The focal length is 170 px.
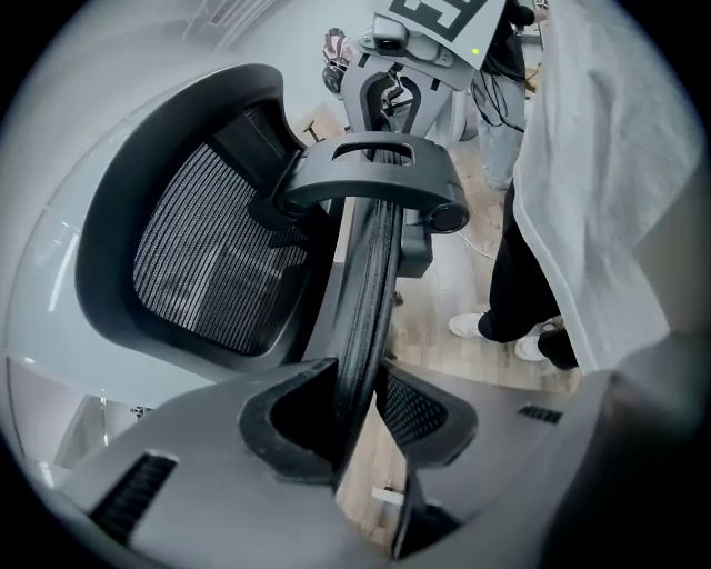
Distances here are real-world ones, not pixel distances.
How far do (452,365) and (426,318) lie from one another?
271 mm

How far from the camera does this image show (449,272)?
861 mm

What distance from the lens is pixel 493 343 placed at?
638 mm

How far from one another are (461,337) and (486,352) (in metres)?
0.141

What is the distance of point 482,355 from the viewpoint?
64.7 cm

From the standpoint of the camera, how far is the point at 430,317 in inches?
32.81

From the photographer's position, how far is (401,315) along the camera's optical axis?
2.997 feet

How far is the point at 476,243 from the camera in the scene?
83.5 centimetres

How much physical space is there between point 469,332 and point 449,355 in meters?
0.146

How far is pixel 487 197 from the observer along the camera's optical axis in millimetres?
880

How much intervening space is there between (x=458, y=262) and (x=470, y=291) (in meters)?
0.180

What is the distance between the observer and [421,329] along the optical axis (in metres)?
0.833

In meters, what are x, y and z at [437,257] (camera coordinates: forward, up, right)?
(0.926, 0.155, 0.477)

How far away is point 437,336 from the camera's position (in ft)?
2.573

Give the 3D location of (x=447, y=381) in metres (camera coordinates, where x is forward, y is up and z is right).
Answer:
(0.069, -0.048, 0.044)

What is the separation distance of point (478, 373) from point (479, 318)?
0.265 meters

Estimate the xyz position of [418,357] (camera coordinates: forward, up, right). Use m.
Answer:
(0.792, -0.379, 0.318)
